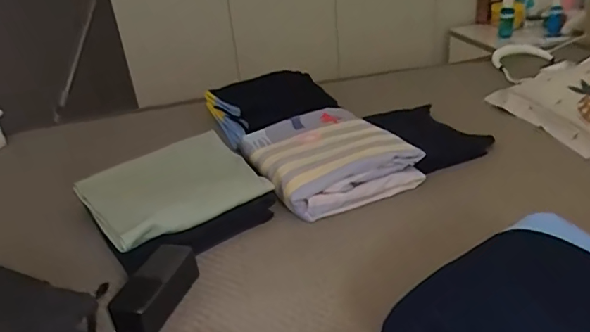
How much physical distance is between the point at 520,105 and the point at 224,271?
0.74 metres

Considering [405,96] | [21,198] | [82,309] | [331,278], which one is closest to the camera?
[82,309]

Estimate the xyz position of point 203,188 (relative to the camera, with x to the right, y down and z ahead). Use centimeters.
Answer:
(-14.1, 3.4, 74.7)

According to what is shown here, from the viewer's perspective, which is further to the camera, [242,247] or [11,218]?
[11,218]

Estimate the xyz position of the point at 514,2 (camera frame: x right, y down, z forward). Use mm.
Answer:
(787, -587, 1741)

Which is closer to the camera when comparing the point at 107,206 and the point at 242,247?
the point at 242,247

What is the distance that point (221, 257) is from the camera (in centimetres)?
72.4

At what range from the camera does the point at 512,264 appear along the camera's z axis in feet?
1.70

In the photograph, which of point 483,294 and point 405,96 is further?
point 405,96

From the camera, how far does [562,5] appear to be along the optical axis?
170.4 centimetres

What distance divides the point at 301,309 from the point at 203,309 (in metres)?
0.13

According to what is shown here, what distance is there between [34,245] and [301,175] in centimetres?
63.7

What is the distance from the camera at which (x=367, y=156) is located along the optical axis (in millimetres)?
817

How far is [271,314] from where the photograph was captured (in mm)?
616

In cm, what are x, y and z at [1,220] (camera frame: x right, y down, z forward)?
(-63.5, 11.8, 105.0)

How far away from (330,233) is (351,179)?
96 mm

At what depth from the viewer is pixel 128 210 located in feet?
2.75

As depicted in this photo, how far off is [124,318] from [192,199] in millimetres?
213

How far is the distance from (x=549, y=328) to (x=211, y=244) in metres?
0.46

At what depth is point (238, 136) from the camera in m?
0.99

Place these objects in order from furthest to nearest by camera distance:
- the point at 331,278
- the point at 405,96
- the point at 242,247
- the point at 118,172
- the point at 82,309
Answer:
1. the point at 405,96
2. the point at 118,172
3. the point at 242,247
4. the point at 331,278
5. the point at 82,309

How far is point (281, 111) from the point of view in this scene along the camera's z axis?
103.8 centimetres

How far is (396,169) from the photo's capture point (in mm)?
818
